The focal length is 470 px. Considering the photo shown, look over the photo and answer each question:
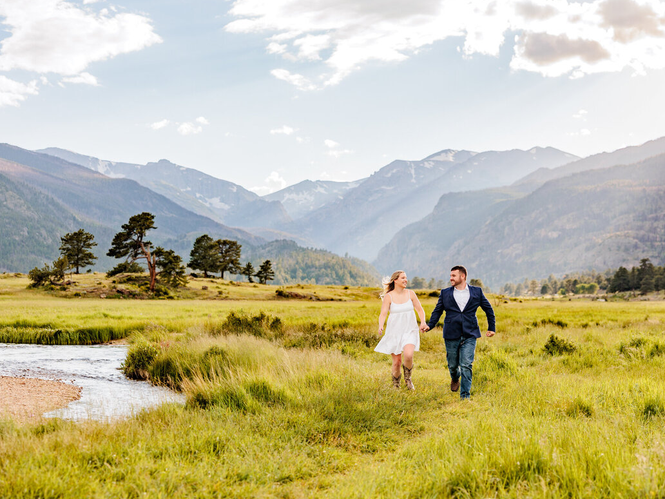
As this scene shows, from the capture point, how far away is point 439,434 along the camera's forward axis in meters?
7.02

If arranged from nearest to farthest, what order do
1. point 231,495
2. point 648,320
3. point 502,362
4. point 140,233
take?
point 231,495, point 502,362, point 648,320, point 140,233

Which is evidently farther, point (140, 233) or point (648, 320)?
point (140, 233)

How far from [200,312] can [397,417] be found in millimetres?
28101

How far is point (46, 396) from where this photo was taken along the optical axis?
11.1 meters

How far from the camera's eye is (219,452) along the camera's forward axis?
613cm

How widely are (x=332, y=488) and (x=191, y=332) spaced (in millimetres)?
15924

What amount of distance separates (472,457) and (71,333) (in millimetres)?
22232

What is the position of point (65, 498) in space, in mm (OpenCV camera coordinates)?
(-2628, 2457, 4695)

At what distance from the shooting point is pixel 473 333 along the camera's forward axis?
33.2 ft

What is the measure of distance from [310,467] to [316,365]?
5747 mm

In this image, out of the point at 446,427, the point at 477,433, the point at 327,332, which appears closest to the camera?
the point at 477,433

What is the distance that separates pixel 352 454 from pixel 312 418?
48.6 inches

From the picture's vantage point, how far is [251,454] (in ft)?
19.5

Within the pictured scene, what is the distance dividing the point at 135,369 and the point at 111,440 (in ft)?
30.3

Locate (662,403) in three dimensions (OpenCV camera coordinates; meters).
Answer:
(5.77, 2.70, 8.18)

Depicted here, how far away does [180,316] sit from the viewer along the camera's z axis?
3075cm

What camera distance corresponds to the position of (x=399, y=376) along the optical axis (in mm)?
10575

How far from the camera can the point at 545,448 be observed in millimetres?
5784

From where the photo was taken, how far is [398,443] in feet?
23.2

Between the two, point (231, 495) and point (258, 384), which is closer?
point (231, 495)

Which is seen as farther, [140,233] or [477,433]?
[140,233]

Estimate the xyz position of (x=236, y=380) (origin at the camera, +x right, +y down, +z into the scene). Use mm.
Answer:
(-2010, 2737, 9915)
